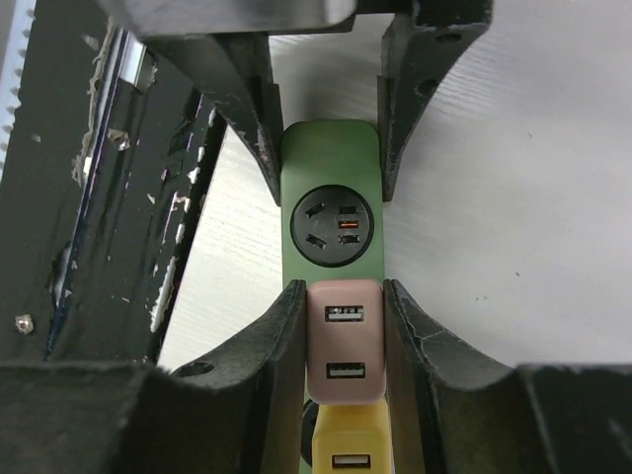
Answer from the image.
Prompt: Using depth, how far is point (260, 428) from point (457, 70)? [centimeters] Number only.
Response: 19.9

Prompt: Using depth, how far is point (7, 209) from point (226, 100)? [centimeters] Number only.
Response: 18.6

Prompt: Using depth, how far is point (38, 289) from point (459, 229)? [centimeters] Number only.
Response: 24.6

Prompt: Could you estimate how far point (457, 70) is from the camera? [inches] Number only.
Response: 8.2

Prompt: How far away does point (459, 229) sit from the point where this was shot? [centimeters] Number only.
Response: 21.8

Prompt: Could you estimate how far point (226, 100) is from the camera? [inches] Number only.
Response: 6.1

